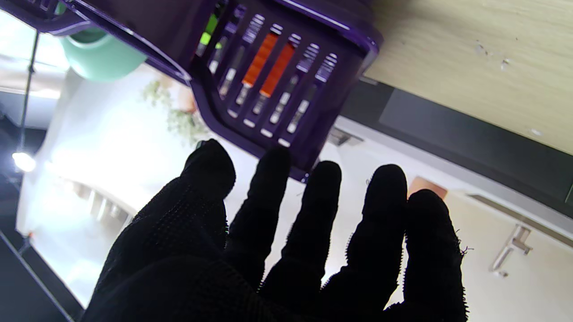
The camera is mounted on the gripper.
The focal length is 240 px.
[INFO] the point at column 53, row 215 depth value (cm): 101.0
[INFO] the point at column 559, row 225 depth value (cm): 44.0
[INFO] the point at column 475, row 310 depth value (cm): 48.5
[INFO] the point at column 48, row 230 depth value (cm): 102.4
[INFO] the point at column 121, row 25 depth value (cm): 17.8
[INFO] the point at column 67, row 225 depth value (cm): 99.6
